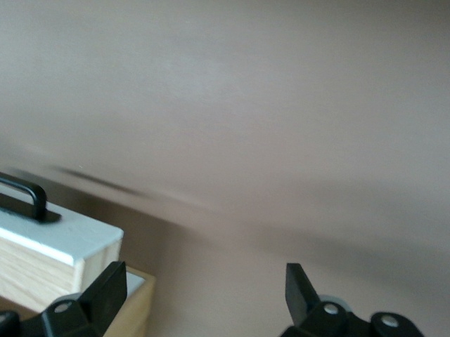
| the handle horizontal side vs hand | Left. |
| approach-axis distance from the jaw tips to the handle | 0.14 meters. |
